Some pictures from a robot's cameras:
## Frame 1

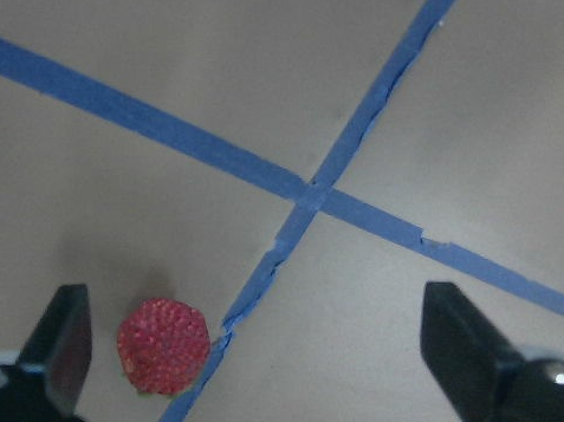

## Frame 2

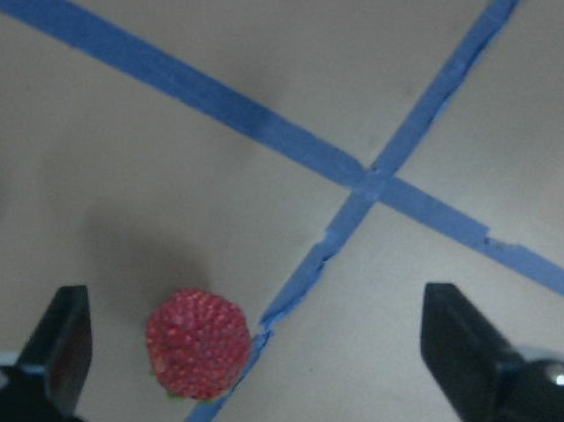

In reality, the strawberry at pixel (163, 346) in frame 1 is 3.1 cm wide.
